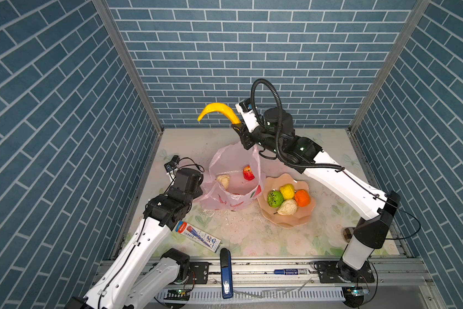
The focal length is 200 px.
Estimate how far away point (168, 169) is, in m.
0.64
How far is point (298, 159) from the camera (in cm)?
49.6
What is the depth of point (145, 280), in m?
0.54
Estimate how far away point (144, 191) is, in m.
0.97
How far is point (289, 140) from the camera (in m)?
0.52
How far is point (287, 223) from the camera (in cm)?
83.7
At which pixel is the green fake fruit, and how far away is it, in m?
(275, 199), 0.869 m
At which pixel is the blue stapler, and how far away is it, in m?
(226, 276), 0.713 m
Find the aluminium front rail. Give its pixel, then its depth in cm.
(288, 272), 74.4 cm
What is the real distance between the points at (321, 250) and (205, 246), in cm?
46.2
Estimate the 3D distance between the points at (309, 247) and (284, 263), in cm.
12.2
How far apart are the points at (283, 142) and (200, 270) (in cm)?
59.9
